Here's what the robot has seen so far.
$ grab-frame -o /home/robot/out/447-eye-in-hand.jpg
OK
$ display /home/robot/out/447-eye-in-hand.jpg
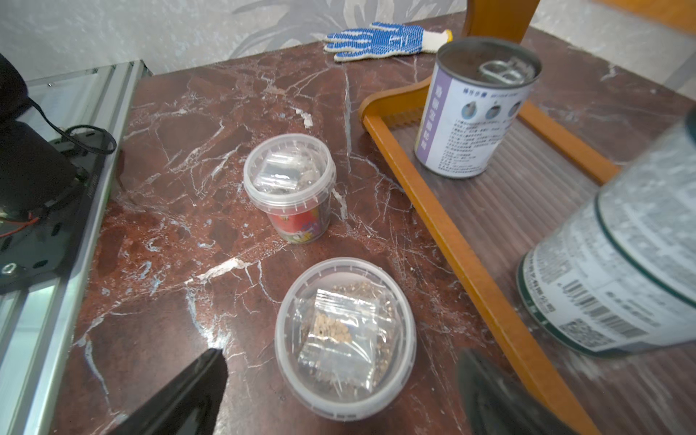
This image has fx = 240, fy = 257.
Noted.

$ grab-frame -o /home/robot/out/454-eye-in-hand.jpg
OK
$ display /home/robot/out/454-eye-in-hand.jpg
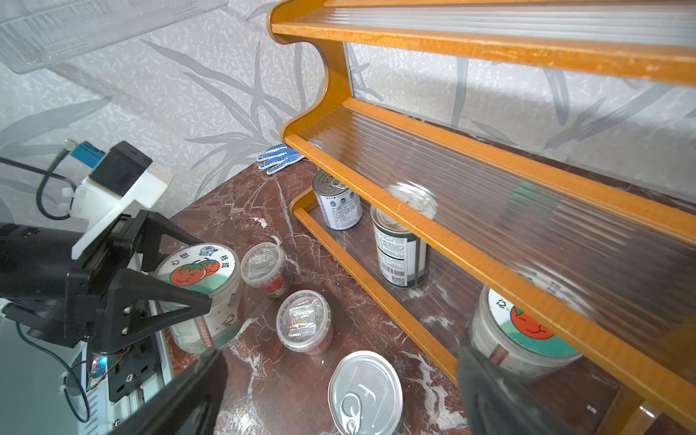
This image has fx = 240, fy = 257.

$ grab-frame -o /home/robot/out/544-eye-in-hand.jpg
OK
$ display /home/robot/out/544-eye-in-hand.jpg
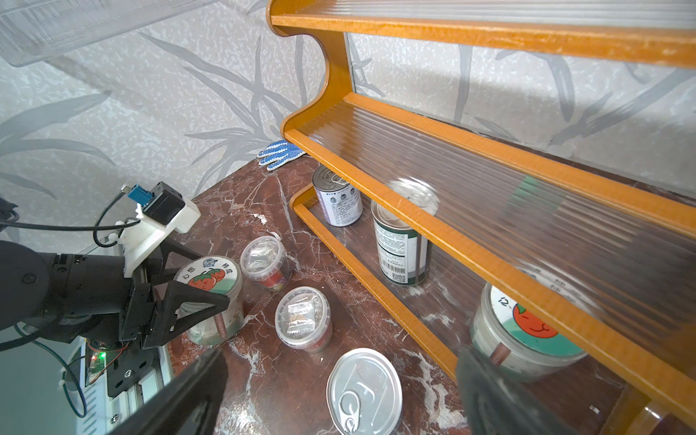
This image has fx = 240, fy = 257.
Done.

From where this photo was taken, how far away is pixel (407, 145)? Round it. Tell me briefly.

I'd estimate 31 cm.

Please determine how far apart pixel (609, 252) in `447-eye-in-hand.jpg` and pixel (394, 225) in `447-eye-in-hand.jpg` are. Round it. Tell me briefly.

Straight line: 14 cm.

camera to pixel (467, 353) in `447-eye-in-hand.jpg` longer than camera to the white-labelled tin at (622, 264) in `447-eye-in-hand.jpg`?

No.

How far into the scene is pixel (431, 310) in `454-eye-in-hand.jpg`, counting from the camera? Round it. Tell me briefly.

Pixel (431, 310) in `454-eye-in-hand.jpg` sits about 34 cm away.

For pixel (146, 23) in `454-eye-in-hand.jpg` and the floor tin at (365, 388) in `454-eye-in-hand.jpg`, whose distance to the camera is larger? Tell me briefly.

Pixel (146, 23) in `454-eye-in-hand.jpg`, by depth.

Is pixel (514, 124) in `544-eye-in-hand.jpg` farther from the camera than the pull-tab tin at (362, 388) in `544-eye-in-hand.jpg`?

Yes.

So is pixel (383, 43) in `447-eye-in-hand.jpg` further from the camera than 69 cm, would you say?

No.

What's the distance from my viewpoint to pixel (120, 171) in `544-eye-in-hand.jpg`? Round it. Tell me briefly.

Depth: 58 cm.

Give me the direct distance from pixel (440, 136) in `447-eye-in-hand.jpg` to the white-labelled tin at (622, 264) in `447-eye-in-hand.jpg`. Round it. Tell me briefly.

They're about 14 cm apart.

